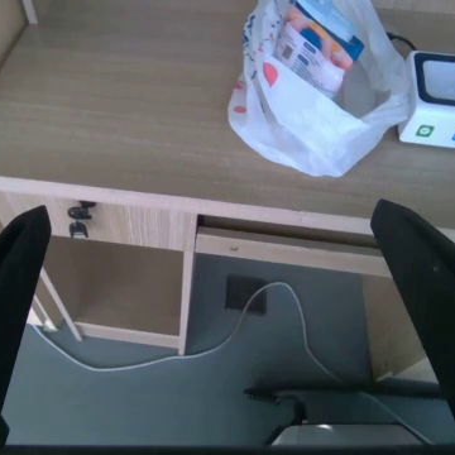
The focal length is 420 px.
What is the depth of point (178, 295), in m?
1.055
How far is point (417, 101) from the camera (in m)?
0.509
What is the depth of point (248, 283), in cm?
120.1
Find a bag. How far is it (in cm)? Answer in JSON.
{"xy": [312, 132], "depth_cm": 46.0}
